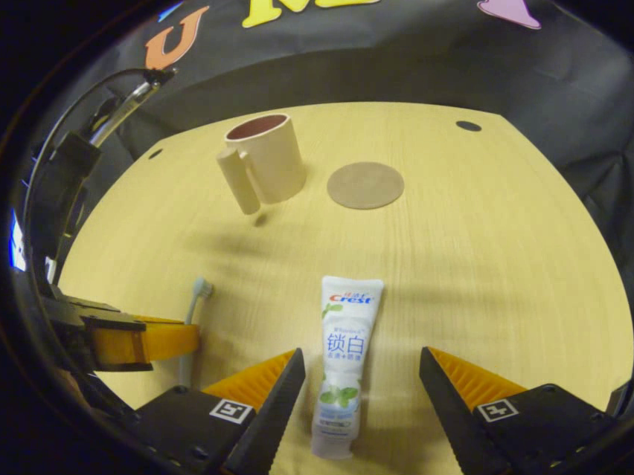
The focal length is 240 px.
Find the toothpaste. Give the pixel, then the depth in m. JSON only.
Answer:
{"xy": [345, 354], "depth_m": 0.133}

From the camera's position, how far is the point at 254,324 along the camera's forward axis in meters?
0.190

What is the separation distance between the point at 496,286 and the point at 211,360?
0.269 m

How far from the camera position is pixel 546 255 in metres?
0.167

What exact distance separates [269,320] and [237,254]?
9.0cm

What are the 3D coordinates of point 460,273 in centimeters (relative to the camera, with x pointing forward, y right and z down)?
(18.2, 12.7, 3.6)

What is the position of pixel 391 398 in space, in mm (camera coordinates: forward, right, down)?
(129, 47, 132)

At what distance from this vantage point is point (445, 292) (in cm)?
17.4

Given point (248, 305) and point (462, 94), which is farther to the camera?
point (462, 94)

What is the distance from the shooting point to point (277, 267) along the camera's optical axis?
0.224 metres

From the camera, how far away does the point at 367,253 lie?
0.707ft

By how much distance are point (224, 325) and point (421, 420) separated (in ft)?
0.612

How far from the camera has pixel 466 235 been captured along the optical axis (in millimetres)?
206

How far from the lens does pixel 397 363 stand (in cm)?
14.6

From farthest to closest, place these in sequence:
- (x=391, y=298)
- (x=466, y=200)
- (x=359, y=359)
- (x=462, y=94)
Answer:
(x=462, y=94) > (x=466, y=200) > (x=391, y=298) > (x=359, y=359)

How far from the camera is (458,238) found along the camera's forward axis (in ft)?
0.673

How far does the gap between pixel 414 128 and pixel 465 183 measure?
192mm

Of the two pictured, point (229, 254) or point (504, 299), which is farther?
point (229, 254)
